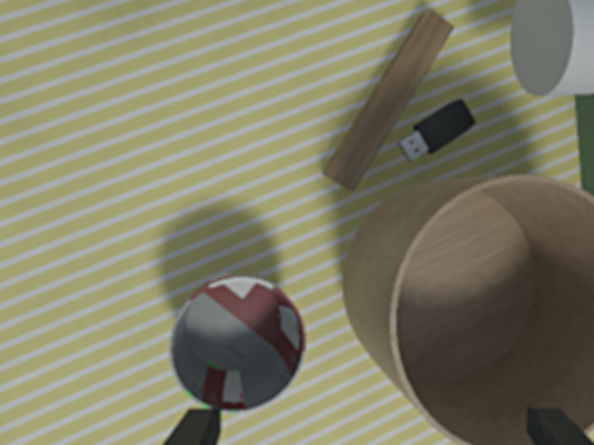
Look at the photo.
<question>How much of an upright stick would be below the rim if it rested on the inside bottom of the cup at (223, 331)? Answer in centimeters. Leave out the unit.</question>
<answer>4.3</answer>
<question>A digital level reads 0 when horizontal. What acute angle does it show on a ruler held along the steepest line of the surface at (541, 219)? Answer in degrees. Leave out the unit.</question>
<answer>89</answer>
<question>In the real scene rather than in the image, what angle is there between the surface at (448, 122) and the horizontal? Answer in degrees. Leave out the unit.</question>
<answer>1</answer>
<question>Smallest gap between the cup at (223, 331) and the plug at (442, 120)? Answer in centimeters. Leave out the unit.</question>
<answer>9.8</answer>
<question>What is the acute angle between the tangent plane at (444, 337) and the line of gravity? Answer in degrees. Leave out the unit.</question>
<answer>90</answer>
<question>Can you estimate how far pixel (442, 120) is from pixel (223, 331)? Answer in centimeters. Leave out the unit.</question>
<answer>15.8</answer>
